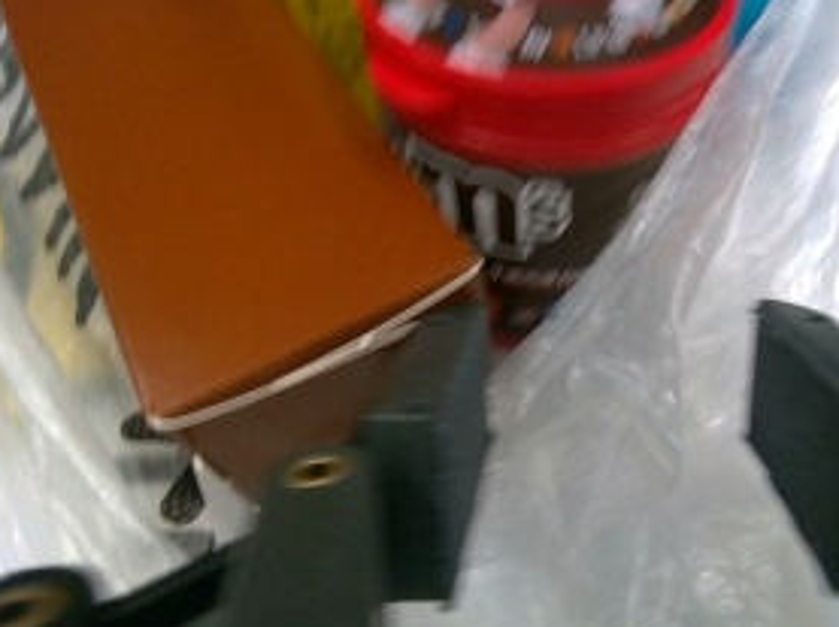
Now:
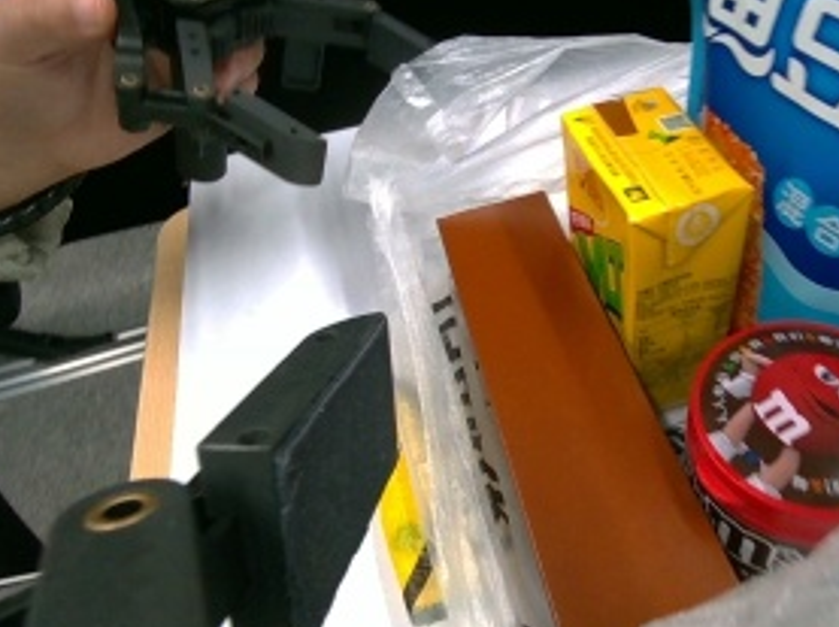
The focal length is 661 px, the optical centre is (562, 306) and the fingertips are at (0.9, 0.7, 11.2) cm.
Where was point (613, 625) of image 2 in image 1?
[240, 343]
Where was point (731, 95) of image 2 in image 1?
out of view
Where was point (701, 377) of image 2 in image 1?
out of view
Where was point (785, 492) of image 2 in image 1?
[509, 64]
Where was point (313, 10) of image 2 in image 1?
out of view
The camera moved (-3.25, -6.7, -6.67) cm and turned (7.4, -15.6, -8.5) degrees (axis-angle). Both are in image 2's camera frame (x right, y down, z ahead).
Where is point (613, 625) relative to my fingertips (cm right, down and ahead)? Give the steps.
Same point in image 1: (240, 343)
Lens distortion: small
Without the rotation = (240, 343) rotated by (-7.4, 15.6, 8.5) degrees = (431, 391)
Disparity in y = 391 - 625 = -234 px
Pixels from centre = 391 - 306 = 85 px
Depth = (focal length × move down - pixels from centre × move ahead) / disparity = (661 × (-6.7) - 85 × (-6.67)) / (-234) = (-4428.7 - (-566.95)) / (-234) = -3861.75 / (-234) = 16.5 cm
Right of the camera = (x - centre x) × depth / focal length = (613 - 562) × 16.5 / 661 = 1.3 cm
Down from the camera = (y - centre y) × depth / focal length = (625 - 306) × 16.5 / 661 = 8.0 cm
From the fingertips = (right, down, depth) - fingertips = (1.3, 8.0, 16.5) - (0.9, 0.7, 11.2) = (0.4, 7.3, 5.3) cm
Is that point where the fingertips would close? no
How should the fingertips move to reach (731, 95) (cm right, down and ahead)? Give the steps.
Same point in image 1: out of view, so can't triangulate
Depth ≈ 21.4 cm
Right of the camera = (x - centre x) × depth / focal length = (731 - 562) × 21.4 / 661 = 5.5 cm
Down from the camera = (y - centre y) × depth / focal length = (95 - 306) × 21.4 / 661 = -6.8 cm
From the fingertips = (right, down, depth) - fingertips = (5.5, -6.8, 21.4) - (0.9, 0.7, 11.2) = (4.6, -7.5, 10.2) cm
Is that point where the fingertips would close? no
